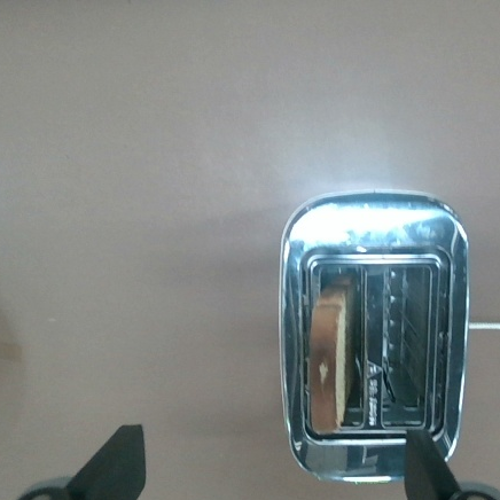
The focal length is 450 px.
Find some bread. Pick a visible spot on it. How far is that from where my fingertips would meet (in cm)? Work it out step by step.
Where the fingertips would meet: pixel (279, 438), depth: about 16.4 cm
Bread: pixel (333, 315), depth: about 32.3 cm
Ahead = object depth - fingertip depth = 32.3 - 16.4 = 15.9 cm
Right of the fingertips: about 2.8 cm
Down from the fingertips: about -3.2 cm
Total distance = sqrt(ahead^2 + right^2 + down^2) = sqrt(15.9^2 + 2.8^2 + (-3.2)^2) = 16.5 cm
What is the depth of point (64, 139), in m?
0.521
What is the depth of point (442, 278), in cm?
35.6
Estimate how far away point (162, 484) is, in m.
0.591
